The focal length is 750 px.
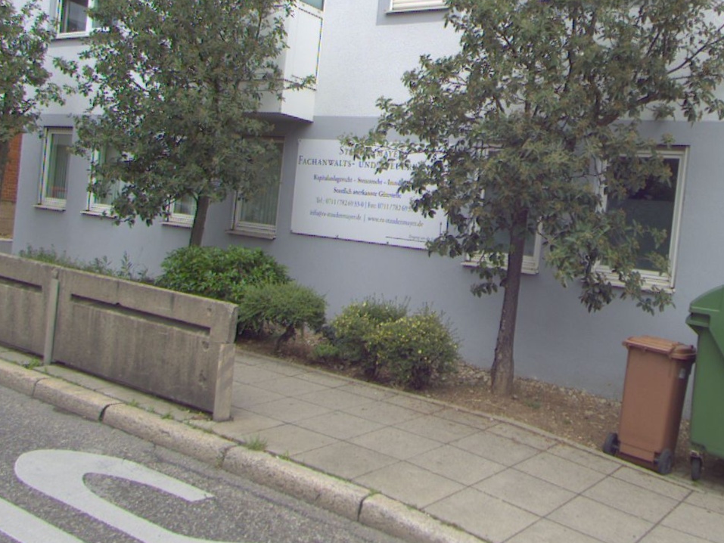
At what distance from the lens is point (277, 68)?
367 inches

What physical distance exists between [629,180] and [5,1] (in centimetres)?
1061

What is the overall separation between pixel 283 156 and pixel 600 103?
5400 mm

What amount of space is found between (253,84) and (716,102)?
5054mm

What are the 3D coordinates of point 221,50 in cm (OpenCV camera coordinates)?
(-150, -232, 844)

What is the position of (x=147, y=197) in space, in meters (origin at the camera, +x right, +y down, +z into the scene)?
(-2.76, -0.94, 10.39)

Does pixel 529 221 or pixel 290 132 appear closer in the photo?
pixel 529 221

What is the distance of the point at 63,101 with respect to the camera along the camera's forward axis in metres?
12.5

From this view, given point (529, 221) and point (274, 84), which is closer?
point (529, 221)

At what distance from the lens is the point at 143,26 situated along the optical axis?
8.74 meters

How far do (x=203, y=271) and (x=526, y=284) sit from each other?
3.44 m

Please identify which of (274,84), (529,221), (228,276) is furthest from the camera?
(274,84)

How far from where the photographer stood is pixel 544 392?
721 centimetres

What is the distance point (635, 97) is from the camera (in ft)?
19.9

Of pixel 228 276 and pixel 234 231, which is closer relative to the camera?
pixel 228 276

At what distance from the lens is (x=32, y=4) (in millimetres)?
14628

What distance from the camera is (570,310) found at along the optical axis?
7.55 m

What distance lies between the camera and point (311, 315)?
746cm

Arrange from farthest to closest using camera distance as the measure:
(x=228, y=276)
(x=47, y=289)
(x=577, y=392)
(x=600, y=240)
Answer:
(x=228, y=276) > (x=577, y=392) > (x=47, y=289) > (x=600, y=240)

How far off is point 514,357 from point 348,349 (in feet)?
5.13

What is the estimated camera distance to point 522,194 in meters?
5.99

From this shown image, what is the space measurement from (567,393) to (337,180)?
161 inches

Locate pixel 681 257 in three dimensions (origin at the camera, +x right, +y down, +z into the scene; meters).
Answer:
(3.06, -0.13, 6.80)
